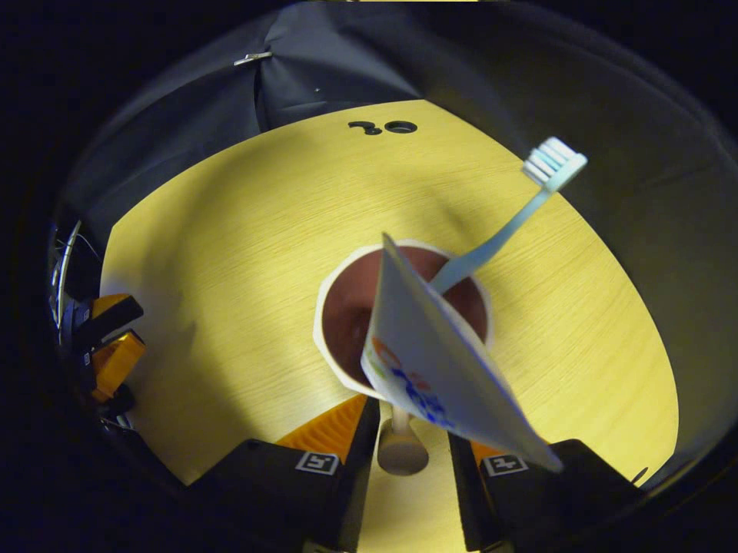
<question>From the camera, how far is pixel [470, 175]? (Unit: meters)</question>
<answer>0.287 meters</answer>
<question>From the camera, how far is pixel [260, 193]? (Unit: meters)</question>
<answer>0.317 meters</answer>
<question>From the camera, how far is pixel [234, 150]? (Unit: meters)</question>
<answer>0.411 meters</answer>
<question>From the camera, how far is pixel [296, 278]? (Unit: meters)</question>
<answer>0.244 meters</answer>
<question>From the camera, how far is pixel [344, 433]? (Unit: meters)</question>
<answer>0.089 meters</answer>
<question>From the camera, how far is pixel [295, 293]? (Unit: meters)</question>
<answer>0.236 meters</answer>
